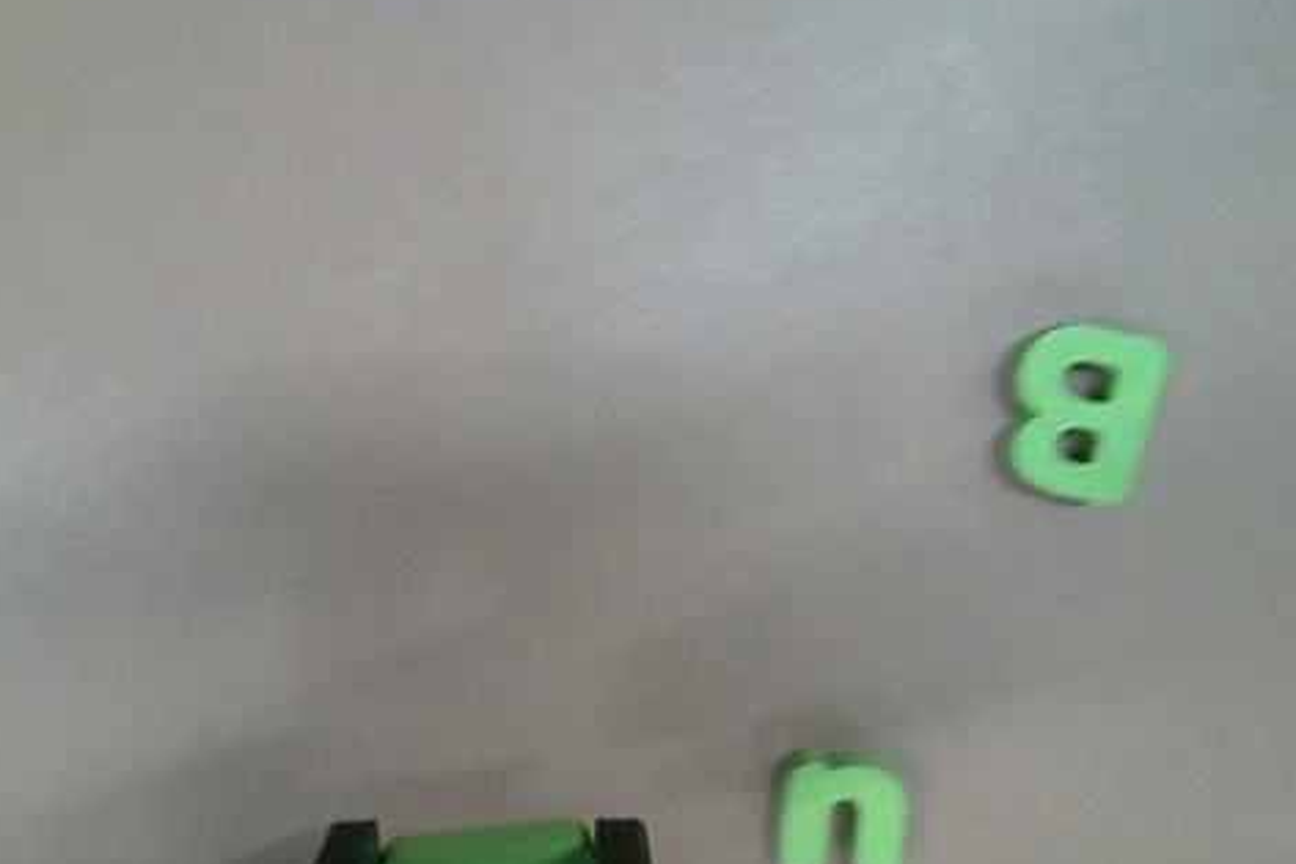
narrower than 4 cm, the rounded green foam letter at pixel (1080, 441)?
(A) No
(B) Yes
B
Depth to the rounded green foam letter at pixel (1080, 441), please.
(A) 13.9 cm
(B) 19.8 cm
B
